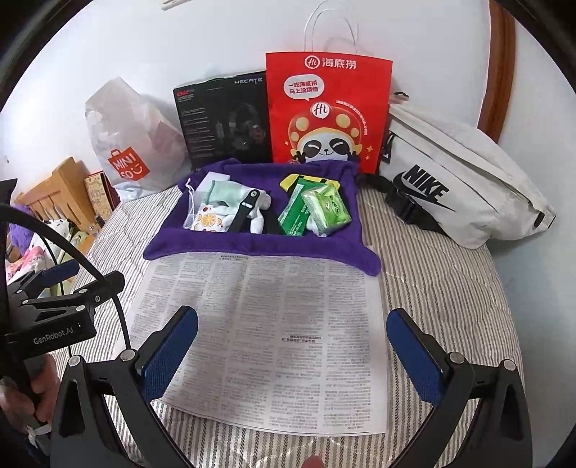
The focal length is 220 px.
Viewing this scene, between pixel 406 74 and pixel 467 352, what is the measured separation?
566 mm

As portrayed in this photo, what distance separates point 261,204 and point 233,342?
0.232 metres

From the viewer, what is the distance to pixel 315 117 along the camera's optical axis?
376mm

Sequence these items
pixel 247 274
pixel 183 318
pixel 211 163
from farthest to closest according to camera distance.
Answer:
pixel 211 163 > pixel 247 274 > pixel 183 318

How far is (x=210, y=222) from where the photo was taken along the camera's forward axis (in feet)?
1.217

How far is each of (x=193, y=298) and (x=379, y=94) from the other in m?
0.470

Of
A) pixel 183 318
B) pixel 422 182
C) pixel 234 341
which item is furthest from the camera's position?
pixel 422 182

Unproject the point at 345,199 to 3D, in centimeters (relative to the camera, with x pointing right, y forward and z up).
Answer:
(9.6, 39.0, 8.1)

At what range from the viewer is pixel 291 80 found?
12.82 inches

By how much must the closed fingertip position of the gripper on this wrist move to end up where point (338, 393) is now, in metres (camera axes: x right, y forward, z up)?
(0.050, 0.074, -0.130)

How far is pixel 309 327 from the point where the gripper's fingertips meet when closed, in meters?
0.153

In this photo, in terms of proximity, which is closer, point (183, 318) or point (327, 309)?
point (183, 318)

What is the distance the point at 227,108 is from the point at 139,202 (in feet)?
1.063

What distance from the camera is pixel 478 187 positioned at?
0.258m

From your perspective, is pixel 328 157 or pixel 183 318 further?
pixel 328 157

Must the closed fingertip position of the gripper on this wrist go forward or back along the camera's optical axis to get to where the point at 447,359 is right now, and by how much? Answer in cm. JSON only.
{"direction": "back", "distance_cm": 6.9}

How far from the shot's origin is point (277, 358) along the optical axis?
23.8cm

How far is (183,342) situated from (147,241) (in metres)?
0.377

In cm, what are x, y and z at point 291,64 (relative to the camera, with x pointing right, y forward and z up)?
(-0.2, 30.1, 32.3)

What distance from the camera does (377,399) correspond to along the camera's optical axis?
0.193 metres

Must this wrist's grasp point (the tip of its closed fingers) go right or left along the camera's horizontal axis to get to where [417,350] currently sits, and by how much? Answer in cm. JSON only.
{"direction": "right", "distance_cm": 5.0}

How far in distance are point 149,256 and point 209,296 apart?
0.158 meters

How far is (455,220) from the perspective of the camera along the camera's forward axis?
0.315m

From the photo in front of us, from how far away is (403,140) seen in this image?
35.5cm

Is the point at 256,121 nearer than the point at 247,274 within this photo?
No

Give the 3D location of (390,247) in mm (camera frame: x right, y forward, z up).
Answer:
(162, 344, -6)

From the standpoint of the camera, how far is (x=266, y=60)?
0.297m
